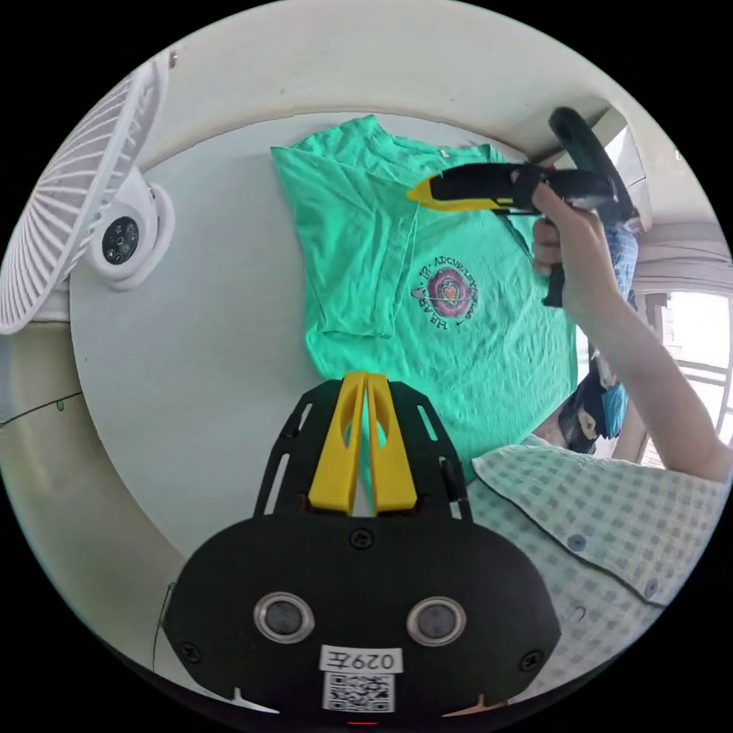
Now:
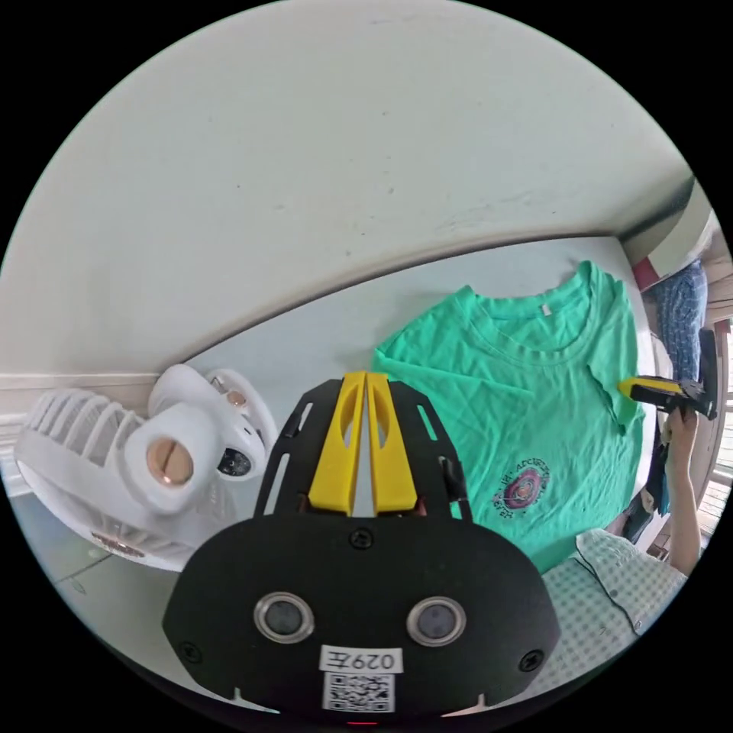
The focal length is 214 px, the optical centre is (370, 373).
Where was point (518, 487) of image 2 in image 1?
[443, 285]
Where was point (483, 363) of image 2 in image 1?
[385, 165]
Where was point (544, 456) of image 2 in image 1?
[464, 261]
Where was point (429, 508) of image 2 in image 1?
on the gripper
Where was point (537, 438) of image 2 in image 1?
[452, 238]
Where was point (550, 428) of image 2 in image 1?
[463, 234]
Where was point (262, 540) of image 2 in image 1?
on the gripper
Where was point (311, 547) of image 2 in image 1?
on the gripper
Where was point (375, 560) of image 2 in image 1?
on the gripper
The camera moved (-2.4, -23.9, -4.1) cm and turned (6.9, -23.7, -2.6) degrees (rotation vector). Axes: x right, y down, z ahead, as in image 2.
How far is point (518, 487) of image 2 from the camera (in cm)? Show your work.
Same point in image 1: (443, 285)
Lens distortion: too large to triangulate
Depth ≈ 24.1 cm
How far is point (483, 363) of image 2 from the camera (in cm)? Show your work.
Same point in image 1: (385, 165)
Lens distortion: too large to triangulate
Depth ≈ 25.1 cm
